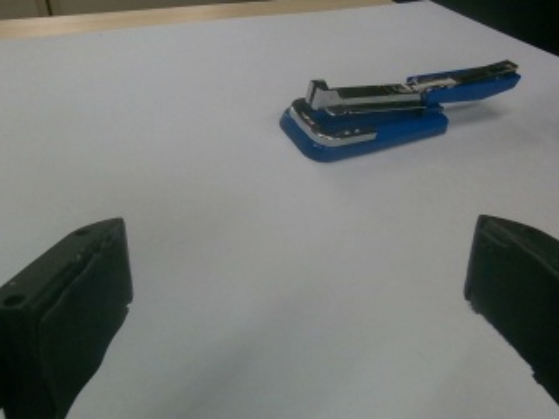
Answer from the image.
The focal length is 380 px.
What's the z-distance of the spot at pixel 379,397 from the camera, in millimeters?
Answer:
Around 154 millimeters.
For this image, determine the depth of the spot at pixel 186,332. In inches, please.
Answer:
Depth: 6.2 inches.
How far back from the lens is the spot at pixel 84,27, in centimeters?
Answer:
Roughly 38.7 centimeters.
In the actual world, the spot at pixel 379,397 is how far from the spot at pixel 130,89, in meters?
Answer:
approx 0.257 meters
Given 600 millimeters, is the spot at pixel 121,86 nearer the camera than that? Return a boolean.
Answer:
True
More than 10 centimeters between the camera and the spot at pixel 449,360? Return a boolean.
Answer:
True
